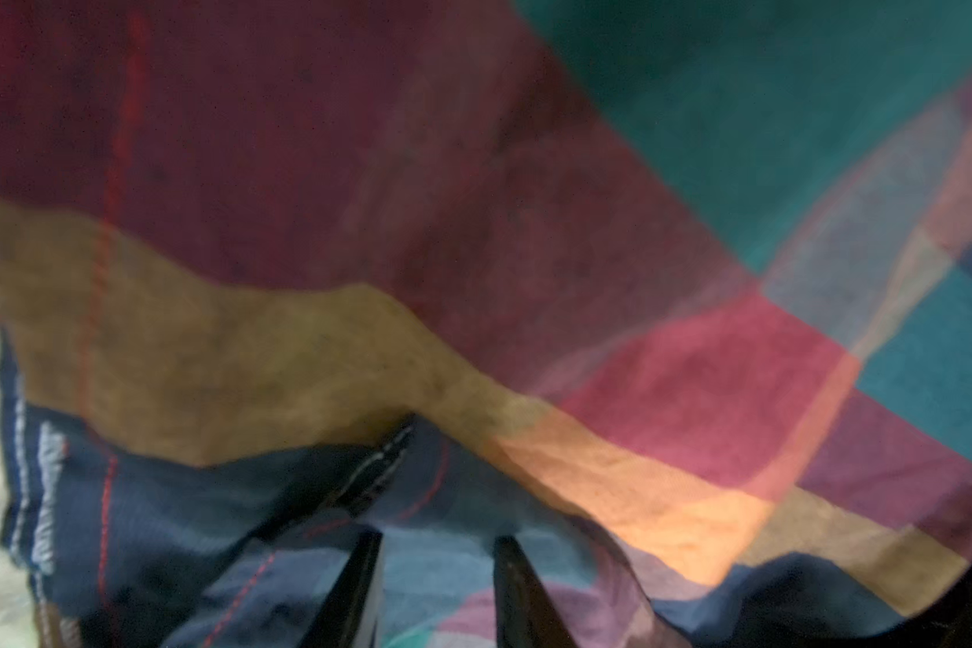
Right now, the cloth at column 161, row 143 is 95 millimeters from the gripper tips.
